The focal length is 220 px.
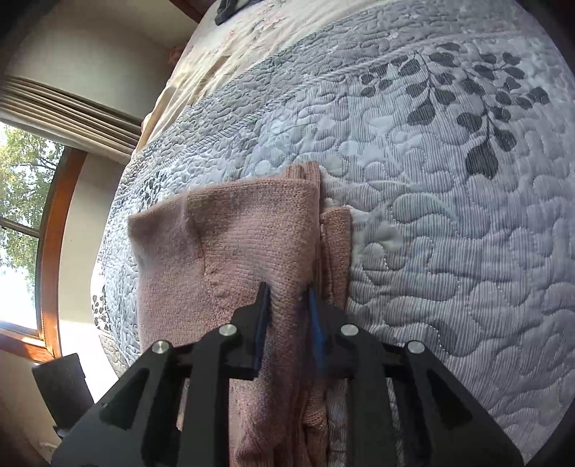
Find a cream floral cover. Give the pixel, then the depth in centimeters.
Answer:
(230, 54), 44.3 centimeters

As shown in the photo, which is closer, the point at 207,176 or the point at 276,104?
the point at 276,104

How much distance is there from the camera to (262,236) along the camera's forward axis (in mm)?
127

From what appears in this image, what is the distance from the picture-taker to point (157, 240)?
0.531 feet

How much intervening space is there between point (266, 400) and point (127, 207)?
27.98 inches

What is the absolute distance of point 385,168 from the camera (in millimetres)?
145

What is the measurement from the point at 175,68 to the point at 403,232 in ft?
4.33

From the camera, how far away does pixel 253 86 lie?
33.2cm

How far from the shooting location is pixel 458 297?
91 millimetres

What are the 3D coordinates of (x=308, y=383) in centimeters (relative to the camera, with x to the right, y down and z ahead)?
(1.2, 9.5, 11.8)

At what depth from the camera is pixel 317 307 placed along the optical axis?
94 millimetres

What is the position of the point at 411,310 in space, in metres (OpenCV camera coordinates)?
(0.071, 0.043, 0.108)

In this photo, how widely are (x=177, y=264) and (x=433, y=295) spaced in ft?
0.58

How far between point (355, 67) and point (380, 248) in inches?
8.25

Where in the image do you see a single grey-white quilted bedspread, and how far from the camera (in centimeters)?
[449, 200], 10.8 centimeters

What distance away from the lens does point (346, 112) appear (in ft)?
0.60

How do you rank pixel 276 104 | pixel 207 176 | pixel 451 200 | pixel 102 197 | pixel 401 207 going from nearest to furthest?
1. pixel 451 200
2. pixel 401 207
3. pixel 276 104
4. pixel 207 176
5. pixel 102 197

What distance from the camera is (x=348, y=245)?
0.14 metres

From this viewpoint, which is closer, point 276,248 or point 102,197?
point 276,248
